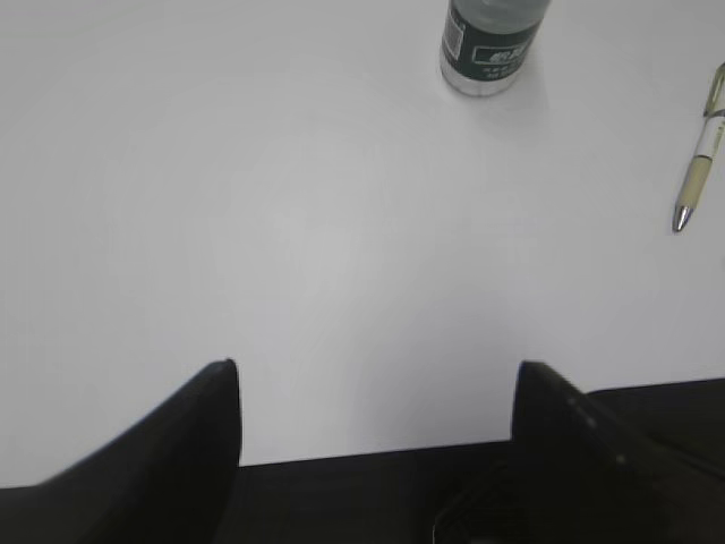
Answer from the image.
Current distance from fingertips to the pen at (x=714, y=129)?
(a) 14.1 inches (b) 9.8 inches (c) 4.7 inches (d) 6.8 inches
a
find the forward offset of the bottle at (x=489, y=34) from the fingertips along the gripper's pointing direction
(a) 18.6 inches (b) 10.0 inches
b
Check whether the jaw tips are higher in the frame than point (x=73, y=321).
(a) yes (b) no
b
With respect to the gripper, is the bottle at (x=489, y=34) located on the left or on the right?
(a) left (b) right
b
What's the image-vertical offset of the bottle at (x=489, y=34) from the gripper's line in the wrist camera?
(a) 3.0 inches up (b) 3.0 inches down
a
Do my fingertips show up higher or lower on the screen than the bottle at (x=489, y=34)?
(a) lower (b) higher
a
